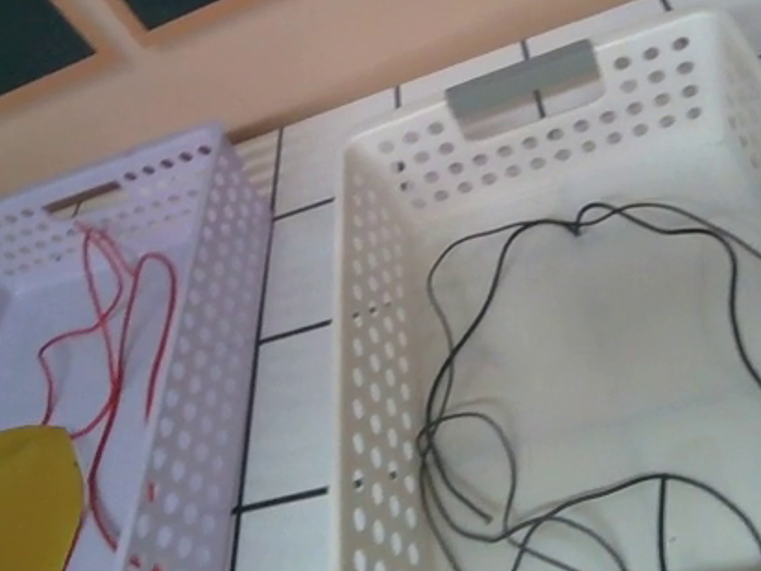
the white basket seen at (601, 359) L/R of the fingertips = Right.
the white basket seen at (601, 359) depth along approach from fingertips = 8 inches.
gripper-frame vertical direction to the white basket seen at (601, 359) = Down.
